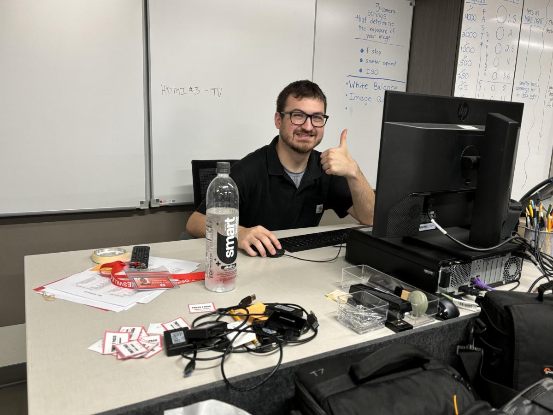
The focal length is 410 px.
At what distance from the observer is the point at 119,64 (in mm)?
2074

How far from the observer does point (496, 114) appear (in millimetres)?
1085

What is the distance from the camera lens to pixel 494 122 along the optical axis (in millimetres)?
1053

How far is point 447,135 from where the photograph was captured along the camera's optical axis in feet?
3.55

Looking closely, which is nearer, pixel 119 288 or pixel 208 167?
pixel 119 288

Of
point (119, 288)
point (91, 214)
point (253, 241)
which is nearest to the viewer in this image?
point (119, 288)

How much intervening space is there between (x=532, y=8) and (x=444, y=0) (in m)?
0.86

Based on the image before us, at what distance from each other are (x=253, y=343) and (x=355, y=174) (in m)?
0.97

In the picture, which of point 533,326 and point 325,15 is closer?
point 533,326

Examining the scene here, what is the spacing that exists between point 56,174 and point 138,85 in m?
0.61

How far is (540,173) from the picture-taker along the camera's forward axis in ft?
11.8

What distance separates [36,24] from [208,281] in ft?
5.38

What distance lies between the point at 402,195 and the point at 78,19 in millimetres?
1788

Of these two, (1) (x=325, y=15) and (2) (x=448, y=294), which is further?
(1) (x=325, y=15)

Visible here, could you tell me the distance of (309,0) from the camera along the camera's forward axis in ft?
8.23

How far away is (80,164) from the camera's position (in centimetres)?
207

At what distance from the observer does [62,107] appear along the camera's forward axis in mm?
1992

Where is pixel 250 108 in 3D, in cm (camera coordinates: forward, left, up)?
(245, 16, 59)

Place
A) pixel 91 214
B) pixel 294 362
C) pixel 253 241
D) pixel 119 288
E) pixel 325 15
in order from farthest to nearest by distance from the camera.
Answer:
pixel 325 15
pixel 91 214
pixel 253 241
pixel 119 288
pixel 294 362

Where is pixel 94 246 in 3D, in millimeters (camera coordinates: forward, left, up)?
(2199, 979, -207)

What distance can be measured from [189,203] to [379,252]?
1443mm

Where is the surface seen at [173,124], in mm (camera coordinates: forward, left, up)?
(2250, 567, 458)

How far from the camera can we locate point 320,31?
2605 millimetres
